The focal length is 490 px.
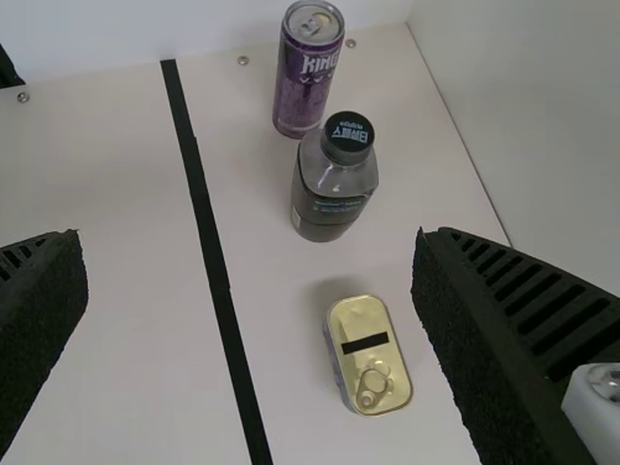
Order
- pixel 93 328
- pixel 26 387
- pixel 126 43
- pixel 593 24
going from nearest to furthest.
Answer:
pixel 26 387 → pixel 593 24 → pixel 93 328 → pixel 126 43

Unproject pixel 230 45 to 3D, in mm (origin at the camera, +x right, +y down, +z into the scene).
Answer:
(-97, -229, 579)

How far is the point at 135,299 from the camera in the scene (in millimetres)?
463

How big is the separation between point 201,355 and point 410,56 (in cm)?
44.0

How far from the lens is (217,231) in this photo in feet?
1.636

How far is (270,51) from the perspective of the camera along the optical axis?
592 millimetres

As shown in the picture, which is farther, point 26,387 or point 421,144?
point 421,144

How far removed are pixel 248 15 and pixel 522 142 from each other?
1.079 feet

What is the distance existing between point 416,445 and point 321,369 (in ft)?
0.353

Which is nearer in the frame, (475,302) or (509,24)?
(475,302)

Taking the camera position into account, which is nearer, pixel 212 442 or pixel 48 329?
pixel 48 329

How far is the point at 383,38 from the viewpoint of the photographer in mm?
620

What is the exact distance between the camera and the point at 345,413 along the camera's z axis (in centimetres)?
45.1

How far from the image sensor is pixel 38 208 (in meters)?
0.484

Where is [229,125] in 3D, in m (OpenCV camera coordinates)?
(-0.092, -0.122, 0.546)

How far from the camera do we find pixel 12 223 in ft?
1.559

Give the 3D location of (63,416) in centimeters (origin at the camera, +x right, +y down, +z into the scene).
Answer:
(-21.6, 16.1, 42.0)

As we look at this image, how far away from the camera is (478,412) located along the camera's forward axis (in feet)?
0.274

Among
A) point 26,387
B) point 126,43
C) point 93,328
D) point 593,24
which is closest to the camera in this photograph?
point 26,387

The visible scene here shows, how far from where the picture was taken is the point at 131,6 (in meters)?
0.484

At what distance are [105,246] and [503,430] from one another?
1.531ft

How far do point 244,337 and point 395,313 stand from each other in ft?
0.494

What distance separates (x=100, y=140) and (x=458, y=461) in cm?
48.1
